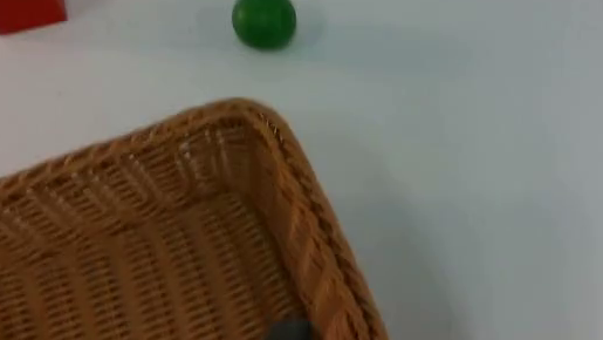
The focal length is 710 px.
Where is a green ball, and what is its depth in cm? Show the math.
Location: (264, 17)
Endpoints: (232, 18), (295, 18)
Apparent size = 295 - 232 = 63 px
Physical size ≈ 4.4 cm
Distance = focal length · physical size / apparent size = 710 · 4.4 / 63 = 49.6 cm
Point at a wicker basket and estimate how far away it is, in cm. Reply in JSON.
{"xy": [138, 260], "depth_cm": 42.6}
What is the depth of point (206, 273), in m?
0.421
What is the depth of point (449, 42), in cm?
51.9
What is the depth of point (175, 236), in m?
0.432
